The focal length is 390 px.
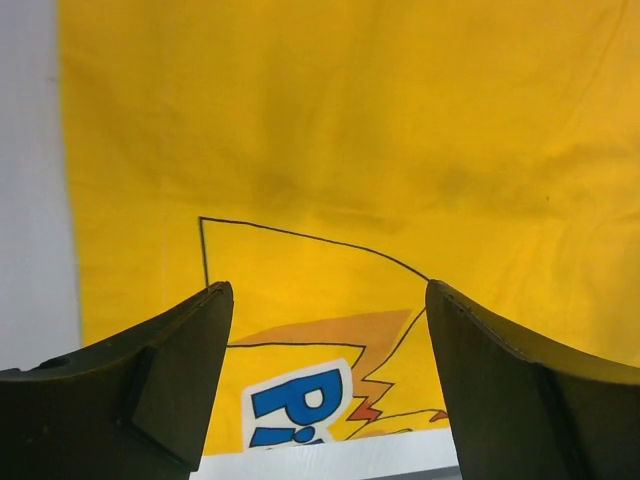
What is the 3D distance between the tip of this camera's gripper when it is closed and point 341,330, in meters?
0.123

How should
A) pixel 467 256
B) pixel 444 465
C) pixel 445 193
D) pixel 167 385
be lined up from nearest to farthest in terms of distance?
pixel 167 385 < pixel 445 193 < pixel 467 256 < pixel 444 465

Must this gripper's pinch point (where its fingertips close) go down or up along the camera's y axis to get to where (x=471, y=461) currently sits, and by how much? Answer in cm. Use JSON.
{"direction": "down", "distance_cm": 3.9}

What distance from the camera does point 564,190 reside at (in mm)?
264

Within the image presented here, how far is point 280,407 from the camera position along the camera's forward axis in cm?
28.1

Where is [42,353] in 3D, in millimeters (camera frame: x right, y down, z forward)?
(-159, 64, 217)

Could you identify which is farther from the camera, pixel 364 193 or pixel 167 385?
pixel 364 193

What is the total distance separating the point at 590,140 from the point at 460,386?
224mm

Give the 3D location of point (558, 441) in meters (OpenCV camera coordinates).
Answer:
(0.038, 0.033, 0.063)

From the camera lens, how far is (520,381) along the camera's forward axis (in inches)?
2.93

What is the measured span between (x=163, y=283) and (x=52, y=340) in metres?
0.070

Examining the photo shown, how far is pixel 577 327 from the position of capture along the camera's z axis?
0.332 m

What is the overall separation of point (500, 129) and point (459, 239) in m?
0.072

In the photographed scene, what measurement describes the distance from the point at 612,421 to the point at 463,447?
0.212ft

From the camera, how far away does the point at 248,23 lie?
0.176 m

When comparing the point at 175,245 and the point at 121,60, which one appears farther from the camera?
the point at 175,245

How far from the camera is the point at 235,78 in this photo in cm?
18.4

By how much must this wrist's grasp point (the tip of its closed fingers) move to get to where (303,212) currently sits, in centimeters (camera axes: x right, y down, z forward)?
(-1.3, -3.5, 7.2)

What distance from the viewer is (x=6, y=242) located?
0.620 ft

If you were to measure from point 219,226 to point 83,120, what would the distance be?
7.9cm

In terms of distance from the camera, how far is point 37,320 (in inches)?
8.22

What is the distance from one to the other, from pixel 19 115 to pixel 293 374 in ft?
0.694

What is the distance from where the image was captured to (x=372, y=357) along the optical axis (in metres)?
0.283

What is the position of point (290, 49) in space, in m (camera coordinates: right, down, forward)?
(-0.016, -0.091, 0.185)

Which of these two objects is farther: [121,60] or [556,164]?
[556,164]

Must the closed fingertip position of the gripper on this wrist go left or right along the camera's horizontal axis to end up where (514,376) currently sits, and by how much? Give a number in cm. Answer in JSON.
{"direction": "right", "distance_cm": 3.7}

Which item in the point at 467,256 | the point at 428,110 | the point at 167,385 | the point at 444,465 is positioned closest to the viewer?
the point at 167,385
